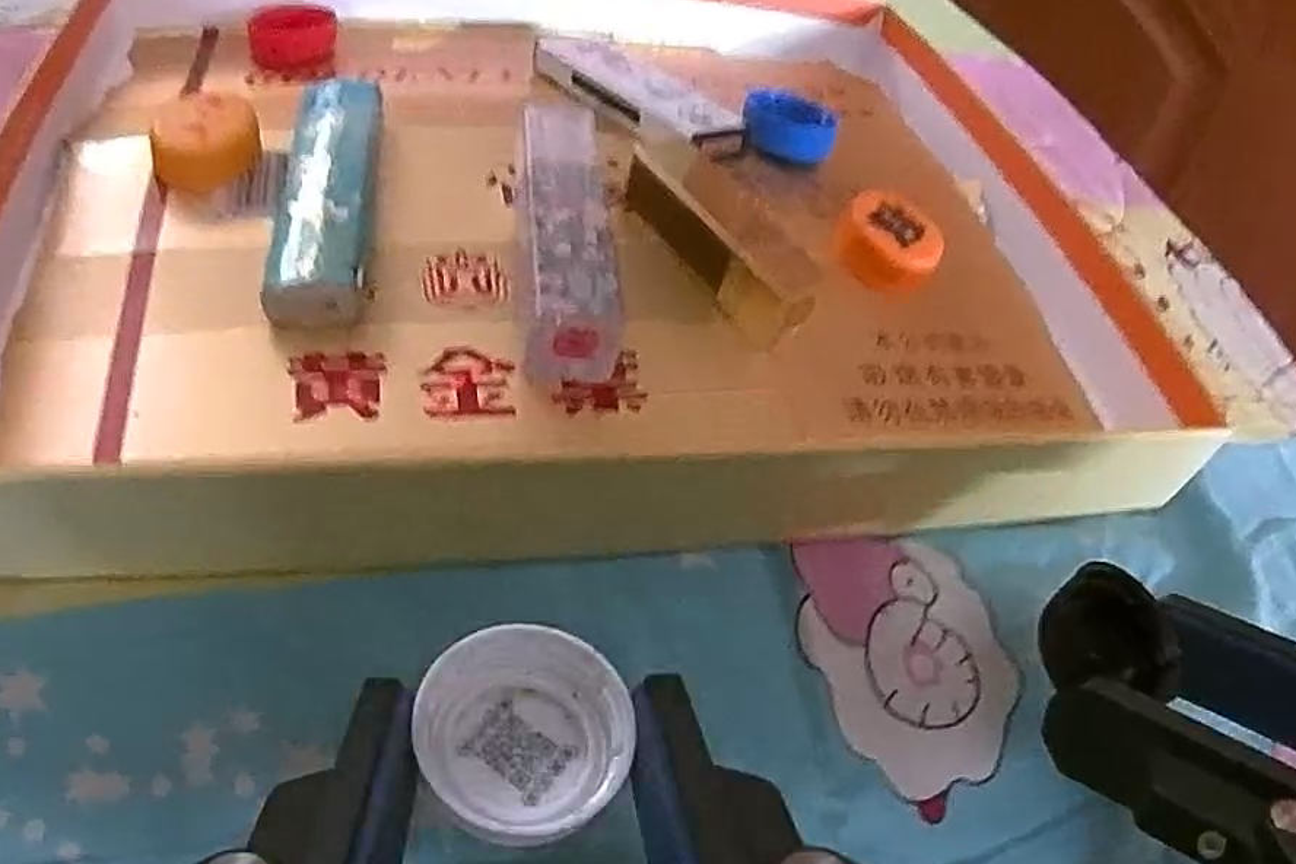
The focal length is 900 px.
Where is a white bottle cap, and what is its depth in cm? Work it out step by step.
Pixel: (523, 718)
Endpoints: (439, 797), (608, 662)
Size in pixels = sqrt((608 - 439)**2 + (797 - 662)**2) = 216 px
Real size ~ 3.1 cm
Depth = focal length * real size / size in pixels = 900 * 3.1 / 216 = 12.9 cm
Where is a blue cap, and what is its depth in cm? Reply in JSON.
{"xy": [791, 126], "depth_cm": 24.5}
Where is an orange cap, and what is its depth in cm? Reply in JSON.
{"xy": [888, 238], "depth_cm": 22.5}
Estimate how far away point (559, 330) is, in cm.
18.2
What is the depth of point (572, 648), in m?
0.125
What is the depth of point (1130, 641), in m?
0.137
